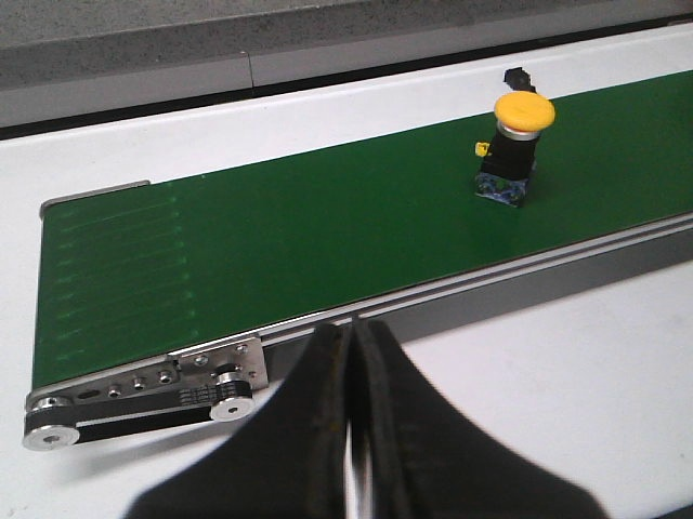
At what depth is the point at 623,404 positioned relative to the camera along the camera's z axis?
0.36 meters

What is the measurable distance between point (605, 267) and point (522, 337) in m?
0.10

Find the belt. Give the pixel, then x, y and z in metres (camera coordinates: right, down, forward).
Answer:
(271, 237), at (-0.053, 0.001, 0.371)

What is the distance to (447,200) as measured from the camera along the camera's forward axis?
1.286 feet

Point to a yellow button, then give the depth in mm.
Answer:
(514, 145), 351 mm

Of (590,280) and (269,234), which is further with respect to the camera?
(590,280)

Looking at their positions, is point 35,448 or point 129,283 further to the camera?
point 129,283

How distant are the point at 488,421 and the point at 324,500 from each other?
322mm

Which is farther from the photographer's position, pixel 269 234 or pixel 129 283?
pixel 269 234

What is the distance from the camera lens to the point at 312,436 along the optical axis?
7.3cm

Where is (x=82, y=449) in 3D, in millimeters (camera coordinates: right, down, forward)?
(-171, 138, 345)

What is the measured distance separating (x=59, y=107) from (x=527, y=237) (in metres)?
0.47

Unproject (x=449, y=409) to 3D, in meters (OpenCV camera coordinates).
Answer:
(0.016, 0.026, 0.081)

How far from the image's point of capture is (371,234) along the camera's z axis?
37.2 cm

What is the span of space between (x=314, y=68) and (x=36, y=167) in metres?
0.30

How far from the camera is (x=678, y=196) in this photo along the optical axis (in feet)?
1.28

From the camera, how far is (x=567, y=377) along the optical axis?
14.68 inches

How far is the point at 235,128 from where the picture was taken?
1.822 ft

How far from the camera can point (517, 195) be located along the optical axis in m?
0.38
